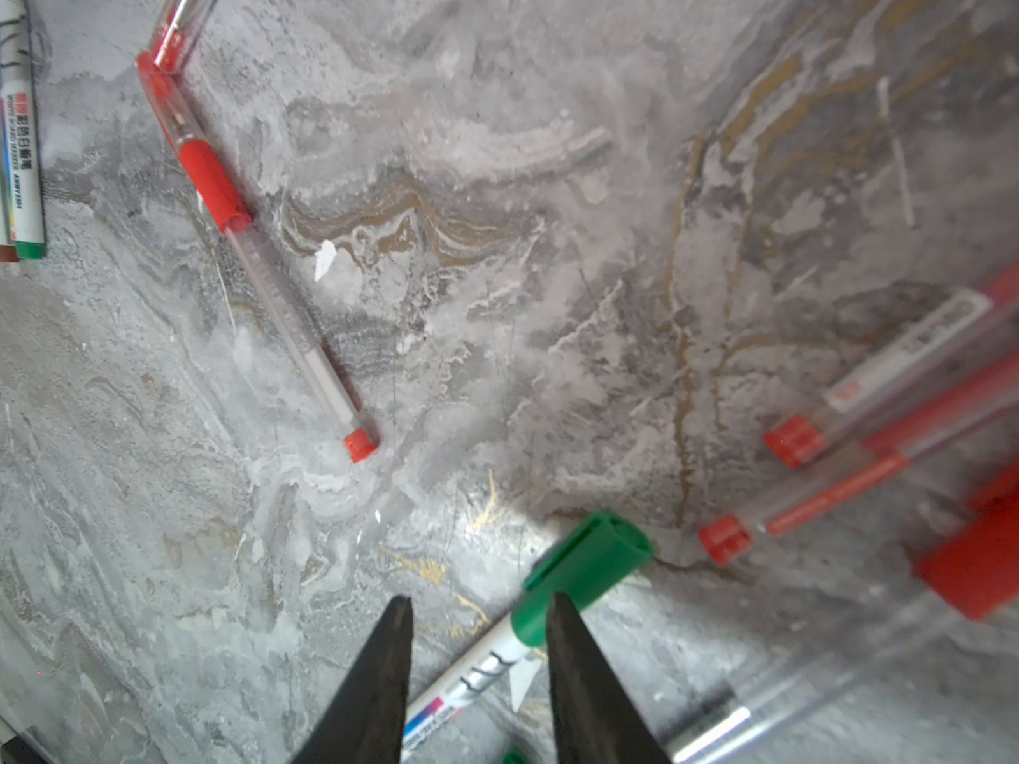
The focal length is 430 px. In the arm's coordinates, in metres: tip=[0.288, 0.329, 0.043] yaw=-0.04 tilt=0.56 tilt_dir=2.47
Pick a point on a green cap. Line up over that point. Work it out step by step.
Green cap: pixel (606, 547)
Where the gripper would land: (518, 554)
Error right in the picture ≈ 0.025 m
Error up in the picture ≈ 0.013 m
Picture right, in the arm's axes = (cos(yaw), sin(yaw)) = (cos(-0.04), sin(-0.04)) = (0.999, -0.040)
Picture up, in the arm's axes = (-sin(yaw), cos(yaw)) = (0.040, 0.999)
Move = error right * picture right + error up * picture up = 0.025 * (0.999, -0.040) + 0.013 * (0.040, 0.999) = (0.025, 0.012) m
Target = tip + move = (0.288, 0.329) + (0.025, 0.012) = (0.313, 0.341) m
Length of the move = sqrt(0.025^2 + 0.012^2) = 0.028 m
Lined up already (within 0.02 m)? 0.028 >= 0.02, so no
